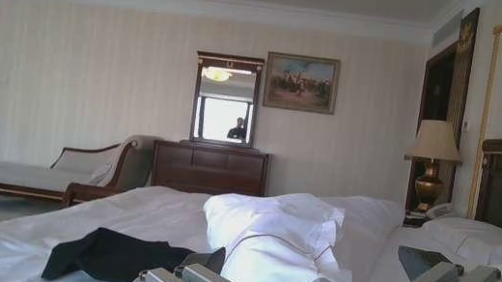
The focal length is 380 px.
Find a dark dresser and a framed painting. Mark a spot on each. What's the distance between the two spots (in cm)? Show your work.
Dark dresser: pixel (186, 166), depth: about 374.8 cm
Framed painting: pixel (300, 82), depth: about 414.1 cm
Offset across the image: about 145.3 cm
Depth offset = 414.1 - 374.8 = 39.3 cm
Distance = sqrt(offset across the image^2 + depth offset^2) = sqrt(145.3^2 + 39.3^2) = 150.5 cm
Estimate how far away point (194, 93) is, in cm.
412.2
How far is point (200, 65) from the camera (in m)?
4.087
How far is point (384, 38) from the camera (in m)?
4.110
